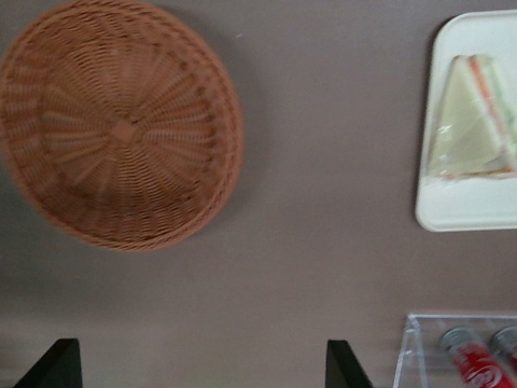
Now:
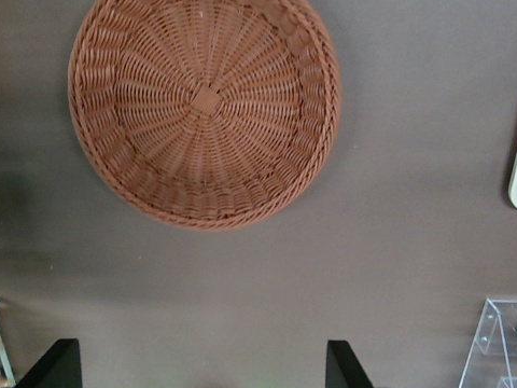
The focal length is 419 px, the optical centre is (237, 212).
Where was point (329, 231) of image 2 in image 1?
[252, 250]
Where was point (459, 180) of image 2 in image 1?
[370, 201]
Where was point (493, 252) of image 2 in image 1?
[410, 269]
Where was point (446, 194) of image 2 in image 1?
[359, 214]
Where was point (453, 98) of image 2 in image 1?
[357, 125]
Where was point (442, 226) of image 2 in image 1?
[358, 245]
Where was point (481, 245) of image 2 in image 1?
[398, 262]
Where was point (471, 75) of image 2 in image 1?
[370, 105]
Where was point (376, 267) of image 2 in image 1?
[300, 284]
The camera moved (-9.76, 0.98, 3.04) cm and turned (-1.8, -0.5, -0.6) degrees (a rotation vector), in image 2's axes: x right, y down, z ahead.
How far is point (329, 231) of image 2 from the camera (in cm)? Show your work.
Same point in image 1: (252, 250)
Lens distortion: small
Corrected for the turn = (252, 250) rotated by (1.8, 0.5, 0.6) degrees = (255, 237)
Parallax in x = 255 - 329 = -74 px
Pixels from centre = 255 - 237 = 18 px
Depth = (focal length * move right - pixels from centre * move ahead) / parallax = (419 * (-9.76) - 18 * 3.04) / (-74) = (-4089.44 - 54.72) / (-74) = -4144.16 / (-74) = 56.0 cm
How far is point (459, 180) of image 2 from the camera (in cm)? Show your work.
Same point in image 1: (370, 201)
Lens distortion: small
Corrected for the turn = (370, 201) rotated by (1.8, 0.5, 0.6) degrees = (374, 189)
Parallax in x = 374 - 459 = -85 px
Pixels from centre = 374 - 237 = 137 px
Depth = (focal length * move right - pixels from centre * move ahead) / parallax = (419 * (-9.76) - 137 * 3.04) / (-85) = (-4089.44 - 416.48) / (-85) = -4505.92 / (-85) = 53.0 cm
